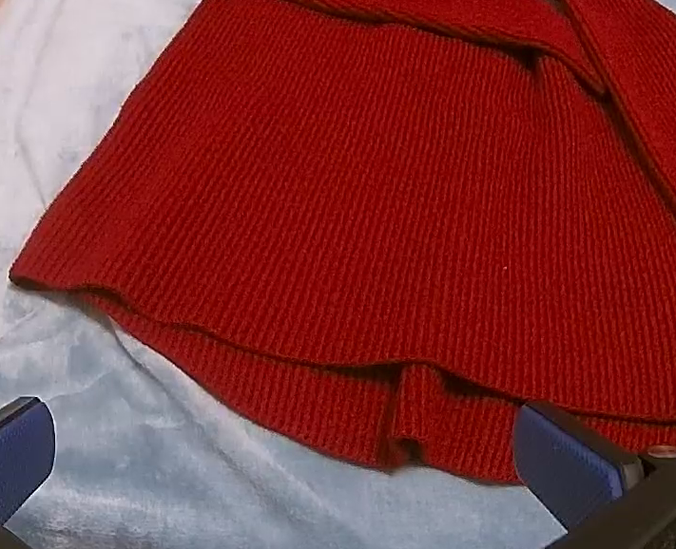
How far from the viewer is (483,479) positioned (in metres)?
0.345

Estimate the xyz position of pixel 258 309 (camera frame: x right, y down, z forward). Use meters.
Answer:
(-0.043, 0.019, 0.381)

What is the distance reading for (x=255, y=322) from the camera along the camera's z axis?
1.235ft

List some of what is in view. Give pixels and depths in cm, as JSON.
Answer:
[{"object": "red knitted cardigan", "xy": [385, 188], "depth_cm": 43.7}]

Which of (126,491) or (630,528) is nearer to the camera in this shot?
(630,528)

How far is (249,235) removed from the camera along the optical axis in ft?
1.342

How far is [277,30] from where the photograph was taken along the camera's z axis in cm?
53.3

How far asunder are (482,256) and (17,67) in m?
0.425

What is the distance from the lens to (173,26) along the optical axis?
0.585 m

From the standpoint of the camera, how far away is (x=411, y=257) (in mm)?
406

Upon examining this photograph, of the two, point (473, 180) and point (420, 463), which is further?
point (473, 180)

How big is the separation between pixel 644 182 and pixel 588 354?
15.6 centimetres

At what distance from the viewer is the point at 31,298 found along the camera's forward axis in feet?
1.322

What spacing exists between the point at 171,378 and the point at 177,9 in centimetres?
38.7

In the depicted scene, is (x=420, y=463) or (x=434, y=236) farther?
(x=434, y=236)

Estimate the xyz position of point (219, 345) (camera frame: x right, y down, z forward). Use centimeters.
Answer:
(-6.3, 3.8, 37.1)

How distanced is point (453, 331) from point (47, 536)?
0.793 feet

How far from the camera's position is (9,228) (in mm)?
443
